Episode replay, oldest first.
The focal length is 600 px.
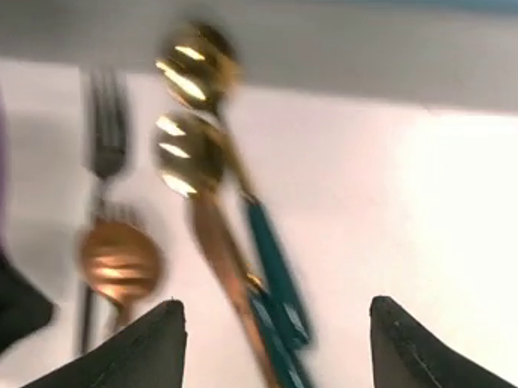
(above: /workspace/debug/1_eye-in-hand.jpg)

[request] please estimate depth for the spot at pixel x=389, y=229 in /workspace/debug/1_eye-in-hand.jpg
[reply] 30.2 centimetres
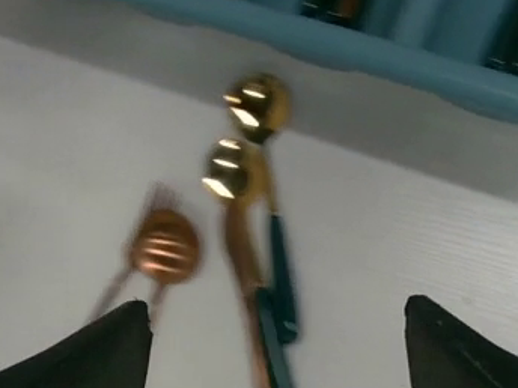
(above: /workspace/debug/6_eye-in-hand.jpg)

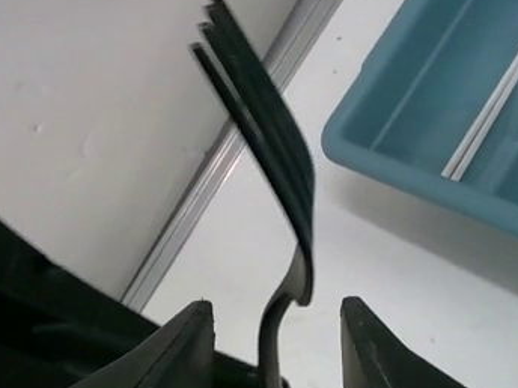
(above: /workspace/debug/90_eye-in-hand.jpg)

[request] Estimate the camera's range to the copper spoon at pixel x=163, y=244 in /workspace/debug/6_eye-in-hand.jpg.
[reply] 39.2 centimetres
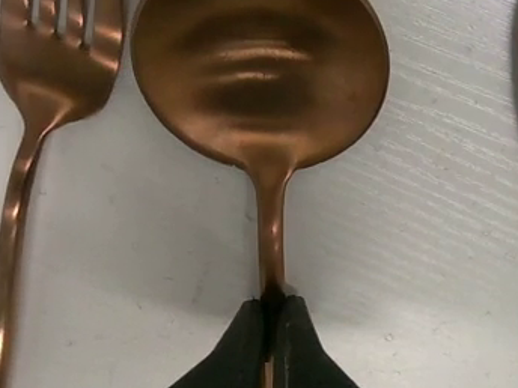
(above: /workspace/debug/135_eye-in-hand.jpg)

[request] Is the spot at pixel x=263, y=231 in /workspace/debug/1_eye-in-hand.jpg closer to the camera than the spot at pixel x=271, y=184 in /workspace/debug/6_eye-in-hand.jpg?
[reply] yes
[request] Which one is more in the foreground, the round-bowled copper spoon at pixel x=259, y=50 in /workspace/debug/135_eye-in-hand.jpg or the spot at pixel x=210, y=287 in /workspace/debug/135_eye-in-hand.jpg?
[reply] the round-bowled copper spoon at pixel x=259, y=50 in /workspace/debug/135_eye-in-hand.jpg
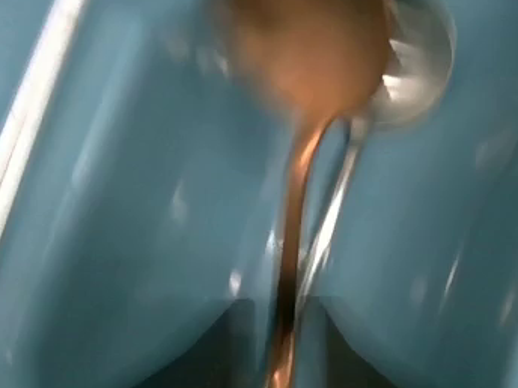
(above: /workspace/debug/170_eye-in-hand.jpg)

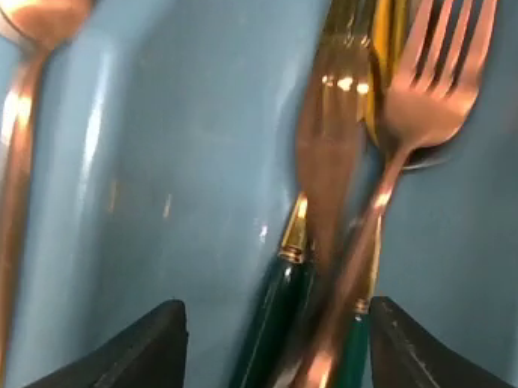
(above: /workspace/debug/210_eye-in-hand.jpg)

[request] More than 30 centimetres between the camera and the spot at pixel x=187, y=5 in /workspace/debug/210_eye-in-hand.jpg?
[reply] no
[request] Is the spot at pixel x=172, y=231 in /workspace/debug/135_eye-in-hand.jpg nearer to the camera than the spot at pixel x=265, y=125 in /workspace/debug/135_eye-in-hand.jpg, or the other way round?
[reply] the spot at pixel x=265, y=125 in /workspace/debug/135_eye-in-hand.jpg
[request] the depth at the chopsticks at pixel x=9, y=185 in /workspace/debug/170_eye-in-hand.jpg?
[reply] 22.7 centimetres
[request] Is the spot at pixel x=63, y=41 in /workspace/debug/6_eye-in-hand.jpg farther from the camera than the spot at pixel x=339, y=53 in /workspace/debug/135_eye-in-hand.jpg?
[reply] yes
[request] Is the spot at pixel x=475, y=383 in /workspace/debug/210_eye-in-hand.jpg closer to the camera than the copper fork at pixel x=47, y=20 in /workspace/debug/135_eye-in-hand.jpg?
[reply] yes
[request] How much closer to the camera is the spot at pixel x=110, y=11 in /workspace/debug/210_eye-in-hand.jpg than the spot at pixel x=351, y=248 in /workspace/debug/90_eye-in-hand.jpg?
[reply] 37.2 centimetres
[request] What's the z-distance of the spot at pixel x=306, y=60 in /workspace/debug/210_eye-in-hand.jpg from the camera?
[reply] 20.8 centimetres
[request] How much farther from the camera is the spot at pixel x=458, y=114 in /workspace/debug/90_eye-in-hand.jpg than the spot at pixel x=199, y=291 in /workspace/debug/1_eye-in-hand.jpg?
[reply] 18.7 centimetres
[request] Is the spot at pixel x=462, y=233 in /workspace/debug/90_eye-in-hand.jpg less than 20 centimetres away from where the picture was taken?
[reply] no
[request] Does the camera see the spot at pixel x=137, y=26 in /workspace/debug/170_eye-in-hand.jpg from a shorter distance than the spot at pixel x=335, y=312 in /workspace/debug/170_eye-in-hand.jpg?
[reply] yes
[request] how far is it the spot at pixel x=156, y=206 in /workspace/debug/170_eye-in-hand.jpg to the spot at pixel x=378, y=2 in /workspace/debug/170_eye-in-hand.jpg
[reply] 8.5 centimetres
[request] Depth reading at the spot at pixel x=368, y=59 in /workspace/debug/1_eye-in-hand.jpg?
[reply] 31.4 centimetres
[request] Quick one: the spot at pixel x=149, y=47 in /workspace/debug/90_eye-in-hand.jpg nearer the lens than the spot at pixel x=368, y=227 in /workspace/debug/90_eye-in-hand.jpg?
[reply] no
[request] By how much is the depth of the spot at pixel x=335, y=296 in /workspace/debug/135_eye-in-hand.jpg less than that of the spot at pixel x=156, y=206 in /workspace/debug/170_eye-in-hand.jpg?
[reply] 3.1 centimetres
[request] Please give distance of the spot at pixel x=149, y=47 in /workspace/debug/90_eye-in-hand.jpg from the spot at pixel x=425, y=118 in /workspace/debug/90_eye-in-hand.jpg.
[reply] 37.2 centimetres
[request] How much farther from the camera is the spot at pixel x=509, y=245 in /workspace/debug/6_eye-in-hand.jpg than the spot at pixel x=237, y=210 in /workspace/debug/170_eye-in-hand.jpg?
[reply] 15.2 centimetres
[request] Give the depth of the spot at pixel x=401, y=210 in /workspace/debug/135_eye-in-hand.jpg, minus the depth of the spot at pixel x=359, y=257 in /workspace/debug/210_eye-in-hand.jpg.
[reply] -5.9 centimetres
